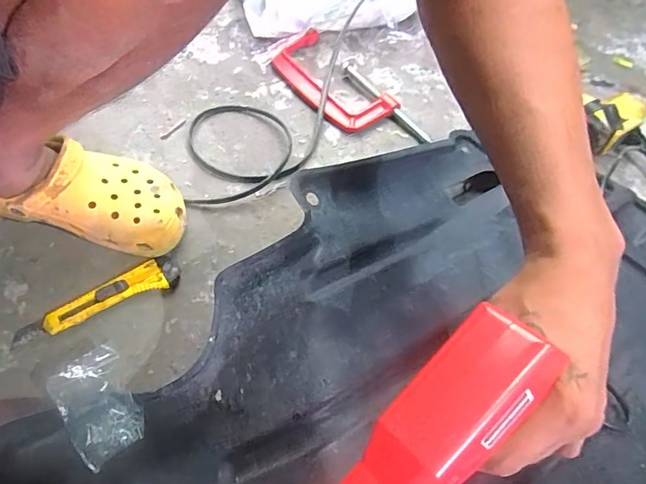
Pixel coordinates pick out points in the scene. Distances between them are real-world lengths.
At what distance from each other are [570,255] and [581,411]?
0.275 ft

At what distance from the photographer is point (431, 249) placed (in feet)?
1.56

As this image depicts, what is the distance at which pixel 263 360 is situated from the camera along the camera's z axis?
14.86 inches

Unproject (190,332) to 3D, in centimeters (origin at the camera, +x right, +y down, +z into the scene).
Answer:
(-13.7, 9.4, 46.8)

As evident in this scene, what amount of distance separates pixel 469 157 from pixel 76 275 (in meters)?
0.49

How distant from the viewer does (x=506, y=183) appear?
1.080 ft

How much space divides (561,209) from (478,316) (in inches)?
3.47

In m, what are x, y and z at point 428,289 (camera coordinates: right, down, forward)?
(0.091, 0.043, 0.442)

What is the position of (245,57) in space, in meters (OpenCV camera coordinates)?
(-0.120, -0.274, 0.711)

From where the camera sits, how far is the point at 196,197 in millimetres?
561

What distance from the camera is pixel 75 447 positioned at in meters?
0.37

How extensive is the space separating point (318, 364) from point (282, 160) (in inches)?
12.27

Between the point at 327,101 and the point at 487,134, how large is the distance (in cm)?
37.0

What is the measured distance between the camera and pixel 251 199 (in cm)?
56.9

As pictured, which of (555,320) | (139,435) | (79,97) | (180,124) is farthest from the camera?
(180,124)

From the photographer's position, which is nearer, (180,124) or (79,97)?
(79,97)

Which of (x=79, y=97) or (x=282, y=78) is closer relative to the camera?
(x=79, y=97)

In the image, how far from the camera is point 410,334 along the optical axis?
0.41 meters

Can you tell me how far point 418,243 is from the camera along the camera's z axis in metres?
0.48

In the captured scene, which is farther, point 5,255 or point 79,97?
point 5,255

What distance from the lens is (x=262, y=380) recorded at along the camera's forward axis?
0.37 m

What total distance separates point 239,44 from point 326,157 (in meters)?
0.25

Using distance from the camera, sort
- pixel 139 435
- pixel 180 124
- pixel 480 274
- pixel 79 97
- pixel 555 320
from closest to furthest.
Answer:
1. pixel 555 320
2. pixel 79 97
3. pixel 139 435
4. pixel 480 274
5. pixel 180 124
